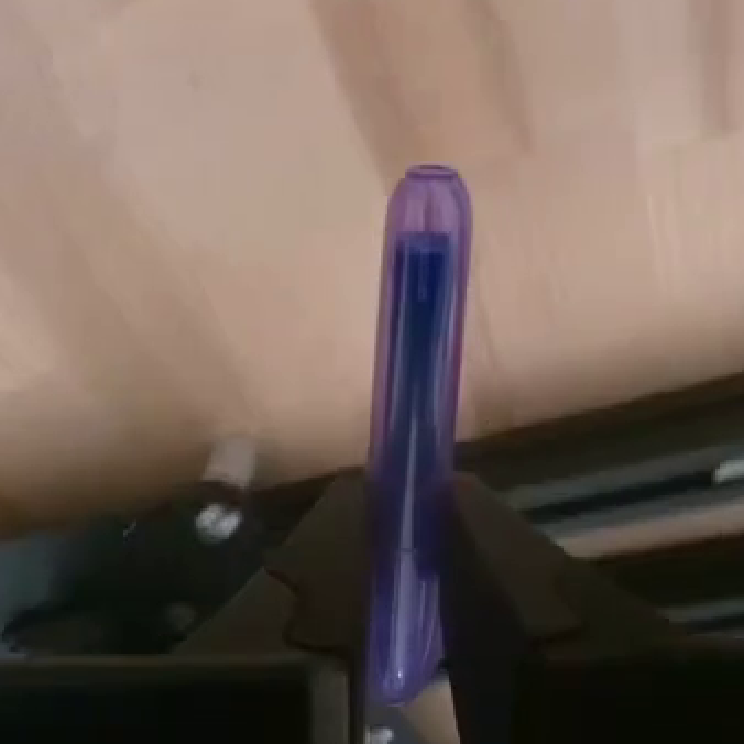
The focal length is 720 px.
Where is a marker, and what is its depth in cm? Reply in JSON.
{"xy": [414, 403], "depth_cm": 8.9}
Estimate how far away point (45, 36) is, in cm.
13.2
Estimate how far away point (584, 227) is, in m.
0.145
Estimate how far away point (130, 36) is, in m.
0.130
